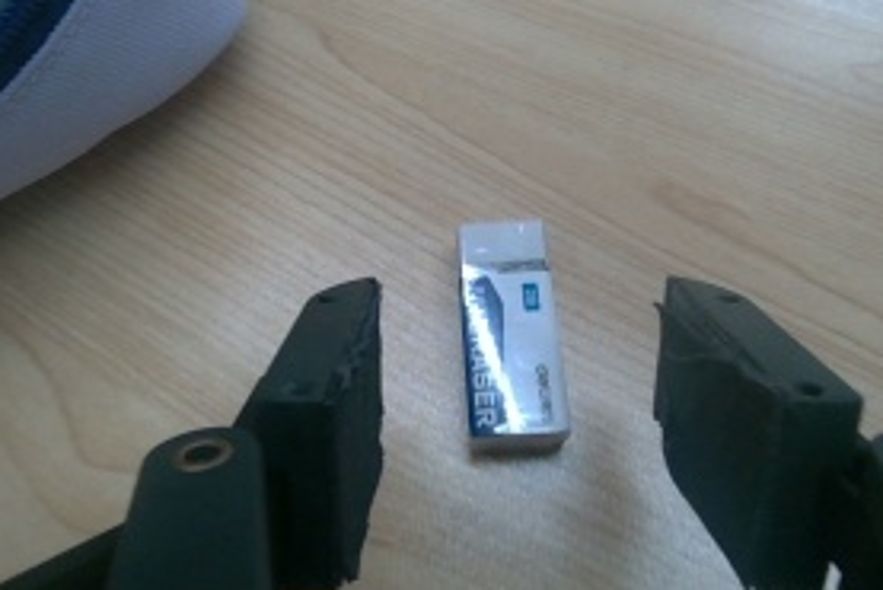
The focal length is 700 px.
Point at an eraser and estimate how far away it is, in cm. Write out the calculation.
Location: (511, 333)
Endpoints: (504, 225), (520, 447)
Apparent size = sqrt((520 - 504)^2 + (447 - 225)^2) = 223 px
Physical size: about 4.3 cm
Depth = focal length * physical size / apparent size = 700 * 4.3 / 223 = 13.5 cm
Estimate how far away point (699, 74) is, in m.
0.168
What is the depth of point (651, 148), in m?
0.159
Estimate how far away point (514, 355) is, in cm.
12.6
